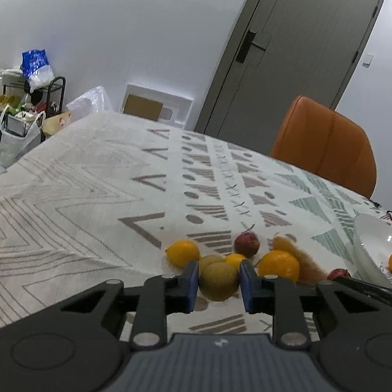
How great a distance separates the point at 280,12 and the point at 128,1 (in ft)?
3.201

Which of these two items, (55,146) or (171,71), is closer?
(55,146)

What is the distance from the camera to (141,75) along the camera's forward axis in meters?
1.496

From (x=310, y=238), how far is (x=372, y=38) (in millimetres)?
1816

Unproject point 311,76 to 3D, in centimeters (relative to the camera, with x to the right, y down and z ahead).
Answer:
(77.4, -83.2, 145.8)

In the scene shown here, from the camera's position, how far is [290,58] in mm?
1403

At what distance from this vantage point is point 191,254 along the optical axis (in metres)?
0.206

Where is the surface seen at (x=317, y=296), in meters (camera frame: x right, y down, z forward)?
(0.047, 0.039, 0.085)

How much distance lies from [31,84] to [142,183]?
1.588 metres

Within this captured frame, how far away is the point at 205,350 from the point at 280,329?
0.077 ft

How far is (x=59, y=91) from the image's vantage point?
148.5 centimetres

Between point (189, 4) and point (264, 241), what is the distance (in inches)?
62.16

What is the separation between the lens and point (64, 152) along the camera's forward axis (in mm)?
294

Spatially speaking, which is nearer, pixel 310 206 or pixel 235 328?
pixel 235 328

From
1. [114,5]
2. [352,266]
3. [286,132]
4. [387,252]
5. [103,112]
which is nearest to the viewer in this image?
[352,266]

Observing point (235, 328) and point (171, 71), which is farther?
point (171, 71)

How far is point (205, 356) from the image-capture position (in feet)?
0.170

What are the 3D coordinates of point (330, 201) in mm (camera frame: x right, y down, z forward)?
(253, 9, 429)

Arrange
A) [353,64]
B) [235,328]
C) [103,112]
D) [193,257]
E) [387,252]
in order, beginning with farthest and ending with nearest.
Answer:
1. [353,64]
2. [103,112]
3. [387,252]
4. [193,257]
5. [235,328]

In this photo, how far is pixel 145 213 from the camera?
0.246 metres

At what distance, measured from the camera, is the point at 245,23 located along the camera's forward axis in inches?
51.06

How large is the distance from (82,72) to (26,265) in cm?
171.4

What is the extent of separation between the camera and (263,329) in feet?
0.590
